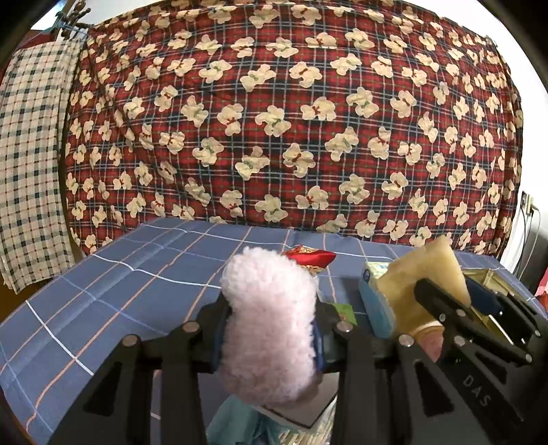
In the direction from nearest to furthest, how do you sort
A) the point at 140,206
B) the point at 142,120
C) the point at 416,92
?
the point at 416,92 < the point at 142,120 < the point at 140,206

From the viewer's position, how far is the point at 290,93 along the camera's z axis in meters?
0.37

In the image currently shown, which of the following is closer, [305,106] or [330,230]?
[305,106]

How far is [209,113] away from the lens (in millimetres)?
410

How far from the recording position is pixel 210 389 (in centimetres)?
13.9

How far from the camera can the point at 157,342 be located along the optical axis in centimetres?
6.9

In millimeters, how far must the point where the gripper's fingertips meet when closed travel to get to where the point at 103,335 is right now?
202

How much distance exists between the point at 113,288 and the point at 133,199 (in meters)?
0.42

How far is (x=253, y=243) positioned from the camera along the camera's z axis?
43.3 centimetres

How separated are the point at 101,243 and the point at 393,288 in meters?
0.84

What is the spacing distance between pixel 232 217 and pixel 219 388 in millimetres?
430

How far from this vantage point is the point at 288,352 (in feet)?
0.22

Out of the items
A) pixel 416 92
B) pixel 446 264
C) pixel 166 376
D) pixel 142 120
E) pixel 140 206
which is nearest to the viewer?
pixel 166 376

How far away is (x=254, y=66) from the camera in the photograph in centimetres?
36.4

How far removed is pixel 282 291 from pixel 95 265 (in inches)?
14.54

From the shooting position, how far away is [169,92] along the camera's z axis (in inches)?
15.52

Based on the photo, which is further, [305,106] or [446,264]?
[305,106]

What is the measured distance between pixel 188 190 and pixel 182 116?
192 mm

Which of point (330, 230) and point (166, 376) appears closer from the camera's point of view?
point (166, 376)

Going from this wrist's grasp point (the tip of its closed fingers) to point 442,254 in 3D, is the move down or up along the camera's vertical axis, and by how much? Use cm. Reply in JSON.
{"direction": "up", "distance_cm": 2.1}

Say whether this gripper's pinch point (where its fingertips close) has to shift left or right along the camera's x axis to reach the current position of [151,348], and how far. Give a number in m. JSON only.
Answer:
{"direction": "left", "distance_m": 0.046}

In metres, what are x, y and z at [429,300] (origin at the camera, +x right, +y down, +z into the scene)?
(0.107, 0.044, 0.104)

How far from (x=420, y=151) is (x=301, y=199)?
336 millimetres

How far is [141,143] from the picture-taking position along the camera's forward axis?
0.46 m

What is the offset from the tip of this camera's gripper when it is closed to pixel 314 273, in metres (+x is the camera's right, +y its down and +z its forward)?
(0.064, 0.019, 0.148)

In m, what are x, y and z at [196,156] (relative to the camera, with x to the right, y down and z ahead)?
(-0.170, -0.184, 0.450)

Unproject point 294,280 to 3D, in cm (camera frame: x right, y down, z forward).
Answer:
(1.2, 2.0, 8.9)
